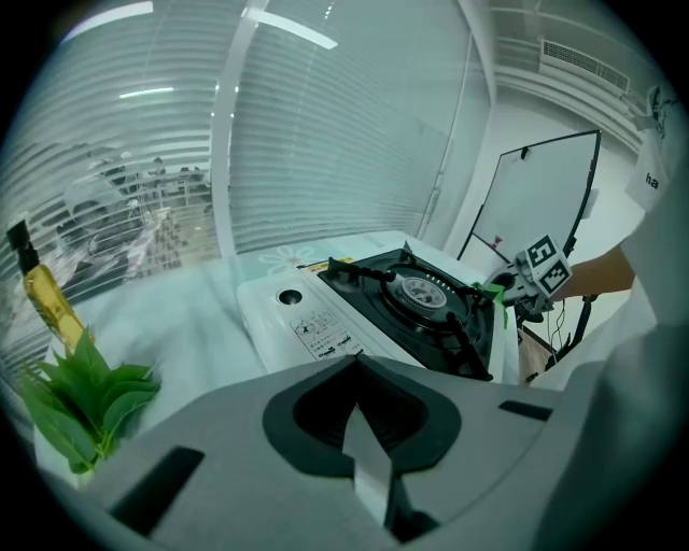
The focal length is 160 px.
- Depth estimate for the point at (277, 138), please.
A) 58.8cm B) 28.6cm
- B) 28.6cm
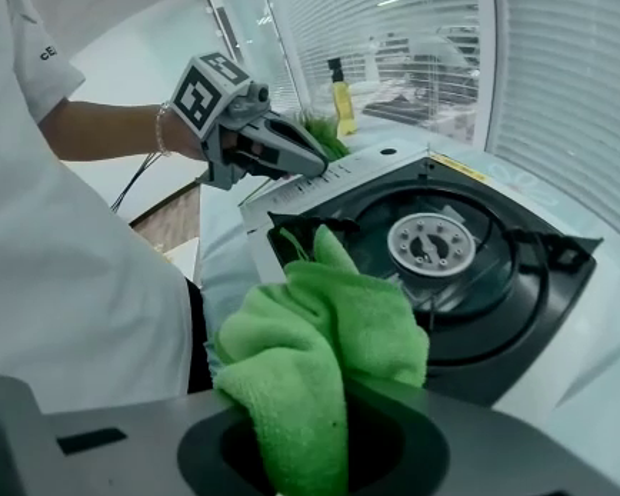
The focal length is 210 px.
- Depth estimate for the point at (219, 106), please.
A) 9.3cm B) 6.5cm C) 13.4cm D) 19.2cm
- D) 19.2cm
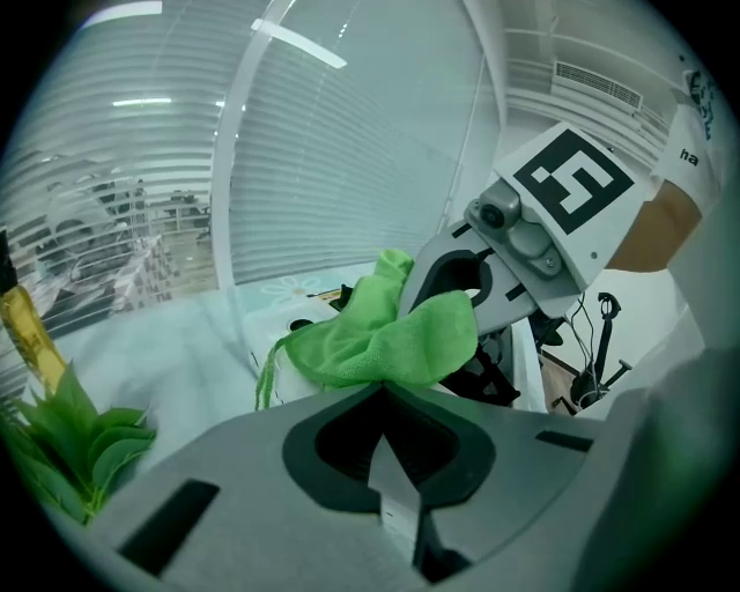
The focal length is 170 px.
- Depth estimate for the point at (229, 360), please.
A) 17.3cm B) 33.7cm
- A) 17.3cm
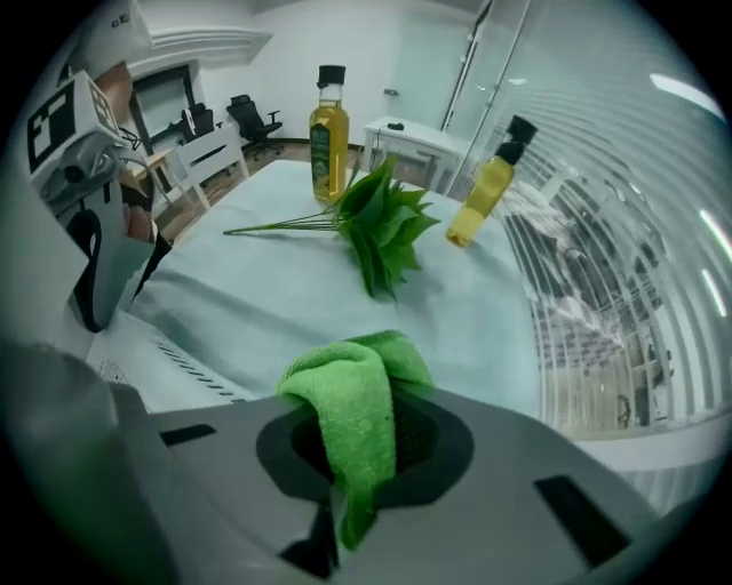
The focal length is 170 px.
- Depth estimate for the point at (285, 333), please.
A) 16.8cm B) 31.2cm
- A) 16.8cm
